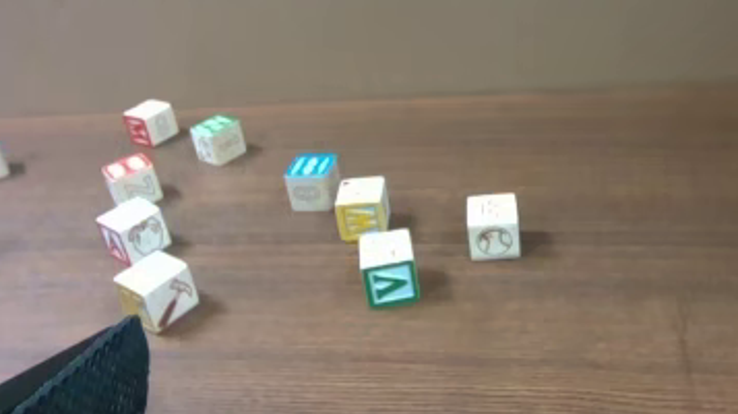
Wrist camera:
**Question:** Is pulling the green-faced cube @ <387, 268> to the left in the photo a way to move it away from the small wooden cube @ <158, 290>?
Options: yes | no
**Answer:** no

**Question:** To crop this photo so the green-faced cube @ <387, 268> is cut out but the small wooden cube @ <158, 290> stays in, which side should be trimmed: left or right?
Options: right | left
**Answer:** right

